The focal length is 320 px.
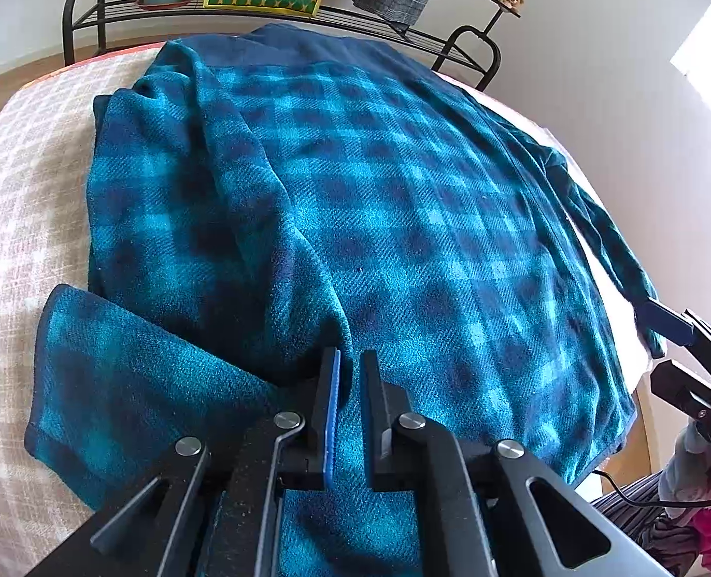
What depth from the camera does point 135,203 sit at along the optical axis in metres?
0.153

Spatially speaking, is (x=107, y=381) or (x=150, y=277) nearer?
(x=107, y=381)

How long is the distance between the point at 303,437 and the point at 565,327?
0.260 metres

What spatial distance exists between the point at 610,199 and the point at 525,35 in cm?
91.2

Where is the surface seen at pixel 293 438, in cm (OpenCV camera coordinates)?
(-1.6, 3.9, 7.5)

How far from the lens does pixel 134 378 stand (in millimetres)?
114

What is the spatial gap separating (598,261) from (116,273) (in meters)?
0.497

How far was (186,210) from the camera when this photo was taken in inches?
6.58

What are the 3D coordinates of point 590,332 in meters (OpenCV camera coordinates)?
(0.227, 0.044, 0.245)

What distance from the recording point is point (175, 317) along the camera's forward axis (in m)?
0.137

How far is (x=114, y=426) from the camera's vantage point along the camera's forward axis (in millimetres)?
100

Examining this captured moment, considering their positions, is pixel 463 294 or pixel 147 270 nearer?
pixel 147 270

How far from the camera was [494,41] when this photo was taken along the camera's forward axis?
1199mm

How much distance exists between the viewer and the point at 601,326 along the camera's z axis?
0.855 feet

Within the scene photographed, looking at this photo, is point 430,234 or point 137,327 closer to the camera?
point 137,327

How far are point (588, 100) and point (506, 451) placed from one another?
1.513m

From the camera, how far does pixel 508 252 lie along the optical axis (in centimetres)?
25.4

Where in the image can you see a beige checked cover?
[0,235]
